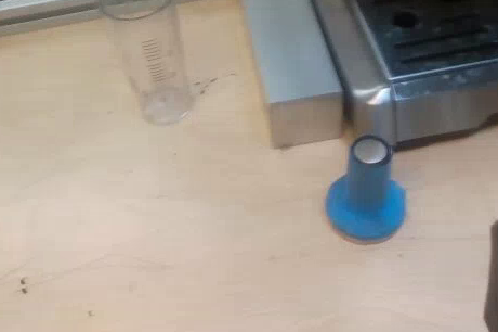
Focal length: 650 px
After the grey metal block @ (276, 14) and the blue tamper trade places, the grey metal block @ (276, 14) ends up on which side of where it started in the image, right or left?
Right
If the blue tamper were slid straight toward the grey metal block @ (276, 14), would it move right or left across the image?
Left
If the picture were flipped upside down, would the grey metal block @ (276, 14) be above the blue tamper?
No
